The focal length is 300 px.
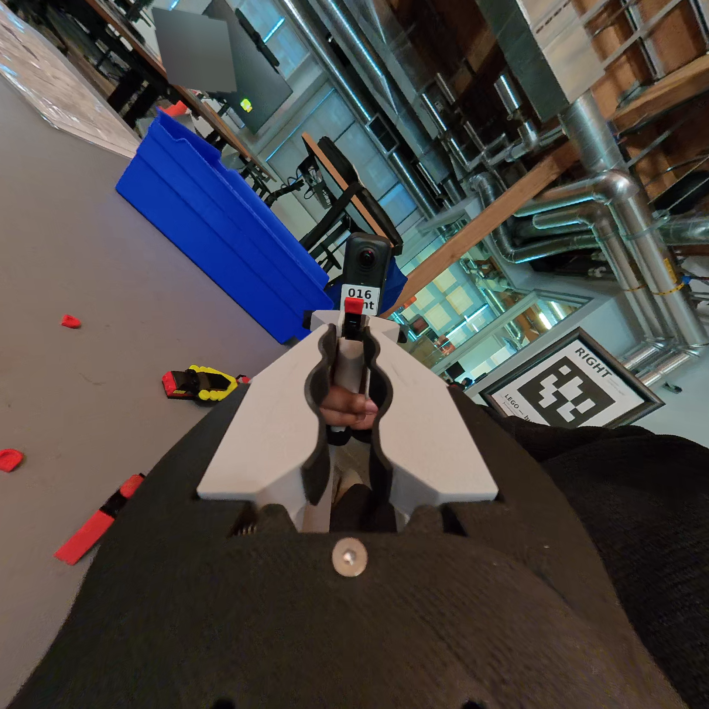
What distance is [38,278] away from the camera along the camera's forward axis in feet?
0.620

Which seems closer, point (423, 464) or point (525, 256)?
point (423, 464)

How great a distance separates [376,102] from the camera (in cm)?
499.8

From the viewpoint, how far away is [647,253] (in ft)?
6.982

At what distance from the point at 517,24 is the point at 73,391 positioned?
10.039ft

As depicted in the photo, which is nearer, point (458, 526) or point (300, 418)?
point (458, 526)

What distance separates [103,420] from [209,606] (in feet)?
0.542

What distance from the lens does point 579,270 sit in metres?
3.284

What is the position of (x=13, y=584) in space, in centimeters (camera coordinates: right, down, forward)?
(-11.7, 7.9, 10.2)

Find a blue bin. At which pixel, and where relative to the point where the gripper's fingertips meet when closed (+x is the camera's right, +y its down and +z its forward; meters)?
(214, 230), offset (-0.173, -0.138, 0.214)

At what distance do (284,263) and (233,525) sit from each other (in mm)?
366

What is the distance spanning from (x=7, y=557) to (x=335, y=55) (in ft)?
22.421

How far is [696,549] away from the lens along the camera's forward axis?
0.648 ft

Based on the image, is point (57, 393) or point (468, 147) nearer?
point (57, 393)

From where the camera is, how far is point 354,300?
0.463 feet

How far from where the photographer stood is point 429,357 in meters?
4.657

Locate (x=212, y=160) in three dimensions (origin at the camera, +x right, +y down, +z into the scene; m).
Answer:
(-0.235, -0.321, 0.493)

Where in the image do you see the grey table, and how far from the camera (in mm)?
[76, 248], 233 mm

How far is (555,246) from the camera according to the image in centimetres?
318.1
